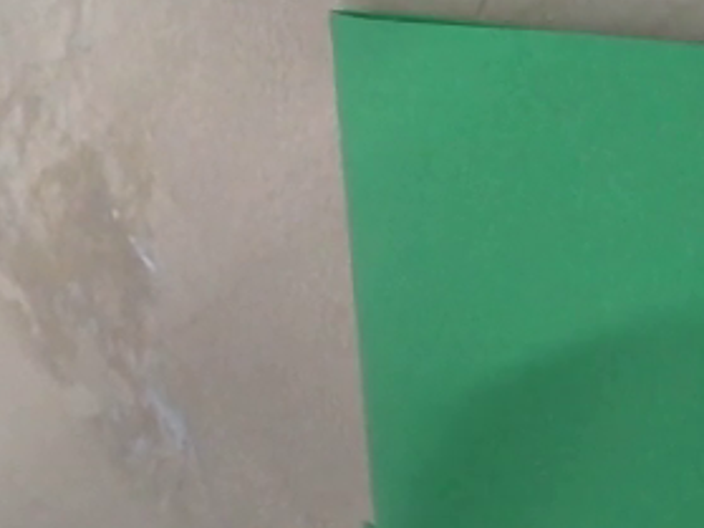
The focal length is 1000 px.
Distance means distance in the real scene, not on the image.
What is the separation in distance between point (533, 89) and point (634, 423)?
0.048 m

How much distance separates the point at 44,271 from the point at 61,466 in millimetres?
72

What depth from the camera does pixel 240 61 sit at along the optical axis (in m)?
0.175

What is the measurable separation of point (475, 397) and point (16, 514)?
0.241 metres

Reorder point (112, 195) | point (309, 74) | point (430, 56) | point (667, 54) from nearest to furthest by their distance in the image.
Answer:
point (667, 54)
point (430, 56)
point (309, 74)
point (112, 195)

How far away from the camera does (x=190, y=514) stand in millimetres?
247

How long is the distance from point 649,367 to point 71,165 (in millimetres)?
144

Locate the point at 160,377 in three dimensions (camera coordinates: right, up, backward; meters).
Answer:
(-0.045, -0.027, -0.232)

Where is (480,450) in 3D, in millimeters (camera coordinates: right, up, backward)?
(21, -31, -162)

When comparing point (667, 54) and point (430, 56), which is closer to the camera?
point (667, 54)

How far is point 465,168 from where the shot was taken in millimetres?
146

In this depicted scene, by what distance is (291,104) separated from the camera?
169 mm

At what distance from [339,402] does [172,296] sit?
1.99 inches

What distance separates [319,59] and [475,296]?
1.77 inches

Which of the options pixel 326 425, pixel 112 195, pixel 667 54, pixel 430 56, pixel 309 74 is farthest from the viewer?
pixel 112 195

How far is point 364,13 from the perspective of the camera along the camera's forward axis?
0.498 feet

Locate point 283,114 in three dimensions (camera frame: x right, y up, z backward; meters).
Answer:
(-0.012, 0.025, -0.171)

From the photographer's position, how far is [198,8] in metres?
0.178

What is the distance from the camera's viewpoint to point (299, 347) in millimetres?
190

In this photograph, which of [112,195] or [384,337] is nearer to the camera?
[384,337]

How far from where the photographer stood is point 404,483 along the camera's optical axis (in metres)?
0.180

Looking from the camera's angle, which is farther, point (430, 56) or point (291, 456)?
point (291, 456)

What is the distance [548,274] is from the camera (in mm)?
141
